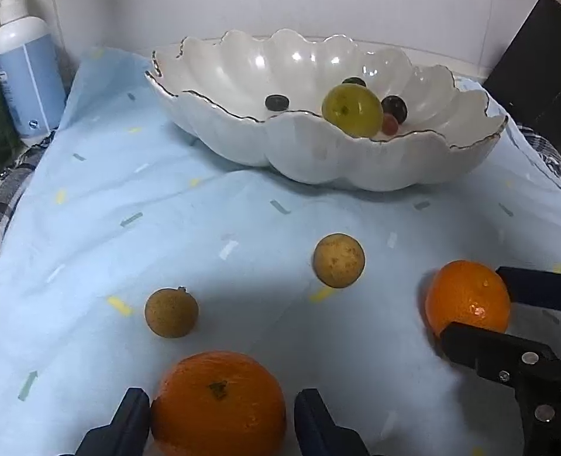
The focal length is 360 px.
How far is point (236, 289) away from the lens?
17.1 cm

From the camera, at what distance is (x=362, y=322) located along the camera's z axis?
164 millimetres

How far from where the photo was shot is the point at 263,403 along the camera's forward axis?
0.327ft

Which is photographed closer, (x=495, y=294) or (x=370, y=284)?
(x=495, y=294)

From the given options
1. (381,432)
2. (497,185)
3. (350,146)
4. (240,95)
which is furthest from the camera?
(240,95)

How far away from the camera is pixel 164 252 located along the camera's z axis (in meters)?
0.184

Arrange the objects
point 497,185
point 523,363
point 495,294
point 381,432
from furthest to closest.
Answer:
1. point 497,185
2. point 495,294
3. point 381,432
4. point 523,363

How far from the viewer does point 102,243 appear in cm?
18.5

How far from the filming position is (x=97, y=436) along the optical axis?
73mm

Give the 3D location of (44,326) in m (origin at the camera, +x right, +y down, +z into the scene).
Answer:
(-0.112, 0.043, 0.140)

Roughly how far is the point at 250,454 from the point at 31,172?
0.269m

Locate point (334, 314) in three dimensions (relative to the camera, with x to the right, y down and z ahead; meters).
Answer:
(0.026, 0.040, 0.166)

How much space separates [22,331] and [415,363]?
0.190 m

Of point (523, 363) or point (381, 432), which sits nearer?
point (523, 363)

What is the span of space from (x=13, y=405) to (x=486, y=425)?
213 millimetres

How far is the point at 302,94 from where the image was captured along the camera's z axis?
1.181ft

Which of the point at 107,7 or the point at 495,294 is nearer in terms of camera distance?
the point at 495,294

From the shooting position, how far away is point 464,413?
13.1 cm

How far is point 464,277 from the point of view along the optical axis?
0.151 meters

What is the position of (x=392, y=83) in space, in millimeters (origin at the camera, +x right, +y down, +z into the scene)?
(124, -160, 357)

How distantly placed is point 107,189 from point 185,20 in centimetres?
23.5

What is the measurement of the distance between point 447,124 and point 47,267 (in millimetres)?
331

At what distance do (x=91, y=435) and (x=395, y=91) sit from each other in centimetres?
38.7
